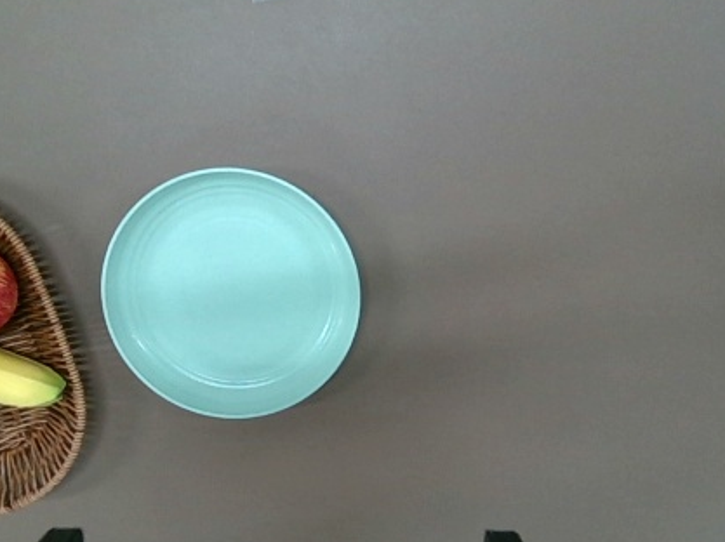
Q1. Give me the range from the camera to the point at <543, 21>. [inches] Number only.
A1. 19.8

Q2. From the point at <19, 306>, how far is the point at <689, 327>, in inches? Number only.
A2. 21.1

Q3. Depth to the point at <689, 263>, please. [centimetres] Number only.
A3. 54.5

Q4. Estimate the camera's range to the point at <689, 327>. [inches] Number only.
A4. 21.9

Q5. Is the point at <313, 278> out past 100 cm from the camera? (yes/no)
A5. No

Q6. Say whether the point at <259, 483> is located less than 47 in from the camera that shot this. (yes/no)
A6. Yes

